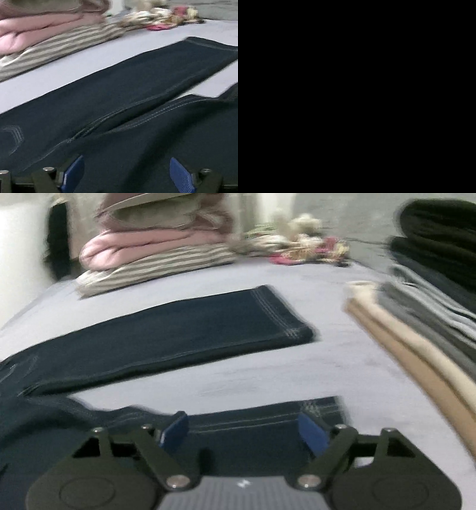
(1) Please give distance of the striped folded blanket located at column 40, row 54 from the jeans located at column 151, row 95. (in millimeters) No need to be exact.
Solution: approximately 538 millimeters
(2) Along the viewing direction, how far away is the striped folded blanket located at column 40, row 54 in millimeters? No need to be exact.
Solution: approximately 717 millimeters
(3) Between the spot at pixel column 102, row 118 and the jeans located at column 151, row 95, which is nearer the lens?
Solution: the spot at pixel column 102, row 118
(4) I want the depth gap: how far behind the spot at pixel column 33, row 150 is the spot at pixel column 135, row 1 in millimeters? No need to be exact.
Solution: approximately 806 millimeters
